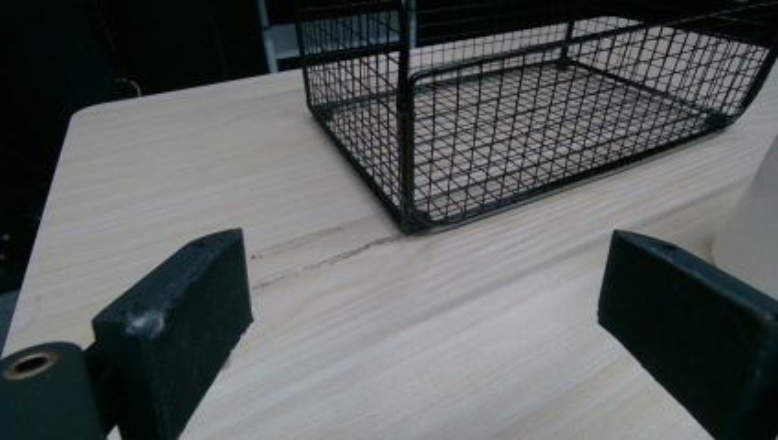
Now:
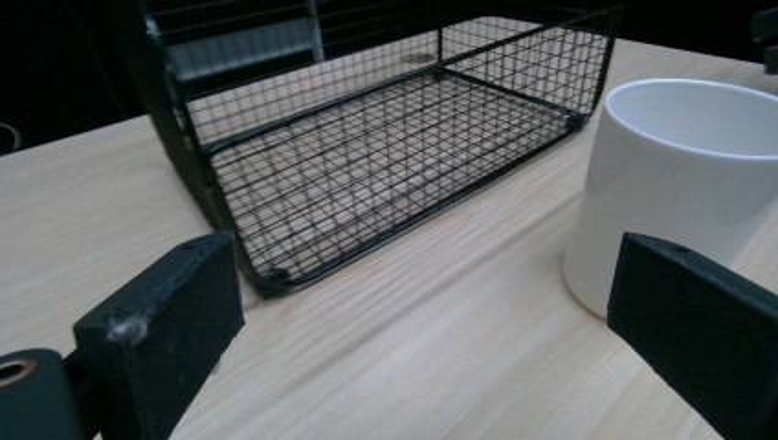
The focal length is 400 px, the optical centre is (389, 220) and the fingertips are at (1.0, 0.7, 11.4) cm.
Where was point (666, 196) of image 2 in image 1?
out of view
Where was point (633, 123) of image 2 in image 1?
out of view
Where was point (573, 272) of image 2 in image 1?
[725, 257]
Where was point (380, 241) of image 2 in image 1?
[516, 201]
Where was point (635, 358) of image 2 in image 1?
out of view
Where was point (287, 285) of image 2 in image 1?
[432, 223]
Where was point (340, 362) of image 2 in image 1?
[483, 297]
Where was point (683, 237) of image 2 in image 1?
out of view
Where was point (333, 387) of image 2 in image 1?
[477, 317]
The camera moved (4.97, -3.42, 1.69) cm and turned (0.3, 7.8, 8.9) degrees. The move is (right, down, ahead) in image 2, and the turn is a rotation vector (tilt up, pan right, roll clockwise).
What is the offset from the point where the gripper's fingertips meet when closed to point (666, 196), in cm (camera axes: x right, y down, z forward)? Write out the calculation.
Match in image 1: out of view, so can't triangulate
Depth ≈ 14.7 cm
Right of the camera = (x - centre x) × depth / focal length = (666 - 389) × 14.7 / 400 = 10.2 cm
Down from the camera = (y - centre y) × depth / focal length = (196 - 220) × 14.7 / 400 = -0.9 cm
Offset = (right, down, depth) - fingertips = (10.2, -0.9, 14.7) - (1.0, 0.7, 11.4) = (9.2, -1.6, 3.3) cm
Would the fingertips close on that exact spot? no
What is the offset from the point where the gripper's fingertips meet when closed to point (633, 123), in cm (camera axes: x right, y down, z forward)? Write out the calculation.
Match in image 1: out of view, so can't triangulate
Depth ≈ 19.3 cm
Right of the camera = (x - centre x) × depth / focal length = (633 - 389) × 19.3 / 400 = 11.8 cm
Down from the camera = (y - centre y) × depth / focal length = (123 - 220) × 19.3 / 400 = -4.7 cm
Offset = (right, down, depth) - fingertips = (11.8, -4.7, 19.3) - (1.0, 0.7, 11.4) = (10.8, -5.4, 7.9) cm
Would the fingertips close on that exact spot? no
